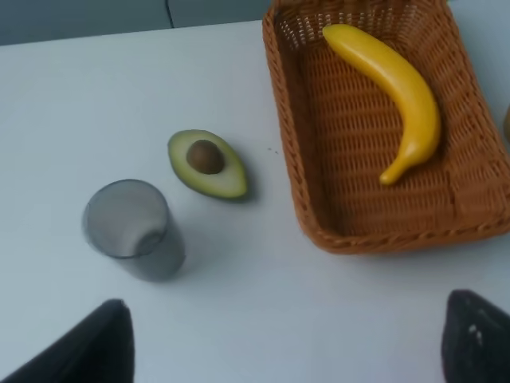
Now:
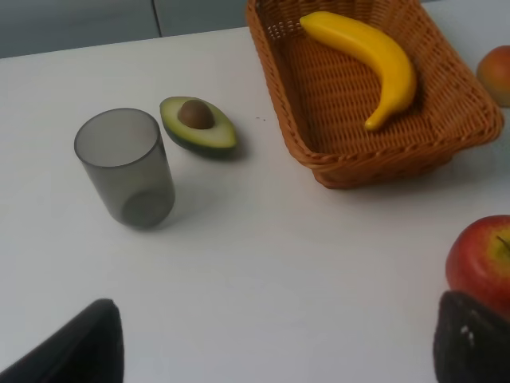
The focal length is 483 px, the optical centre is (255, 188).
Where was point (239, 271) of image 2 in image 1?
[244, 337]
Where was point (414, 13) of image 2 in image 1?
[449, 43]
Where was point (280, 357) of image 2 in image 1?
out of view
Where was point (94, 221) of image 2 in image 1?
[103, 270]
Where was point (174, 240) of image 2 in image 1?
[182, 297]
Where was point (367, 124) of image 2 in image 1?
[383, 178]
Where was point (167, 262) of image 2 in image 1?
[175, 322]
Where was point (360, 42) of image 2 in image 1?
[385, 74]
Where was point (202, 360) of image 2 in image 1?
out of view
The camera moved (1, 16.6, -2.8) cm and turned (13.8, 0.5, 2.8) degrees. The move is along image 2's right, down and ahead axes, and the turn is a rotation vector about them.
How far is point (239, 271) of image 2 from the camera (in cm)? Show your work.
In image 1: (244, 337)
Lens distortion: small
Corrected for the turn = (244, 337) rotated by (-13.8, -0.5, -2.8) degrees = (249, 478)
Shift in y = 478 - 271 = 207 px
Pixels from centre = 478 - 188 = 290 px
Depth = (focal length * move down - pixels from centre * move ahead) / shift = (483 * 16.6 - 290 * (-2.8)) / 207 = (8017.8 - (-812)) / 207 = 8829.8 / 207 = 42.7 cm
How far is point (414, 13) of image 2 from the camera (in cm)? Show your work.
In image 1: (449, 43)
Lens distortion: small
Corrected for the turn = (449, 43) rotated by (-13.8, -0.5, -2.8) degrees = (432, 155)
Shift in y = 155 - 13 = 142 px
Pixels from centre = 155 - 188 = -33 px
Depth = (focal length * move down - pixels from centre * move ahead) / shift = (483 * 16.6 - (-33) * (-2.8)) / 142 = (8017.8 - 92.4) / 142 = 7925.4 / 142 = 55.8 cm
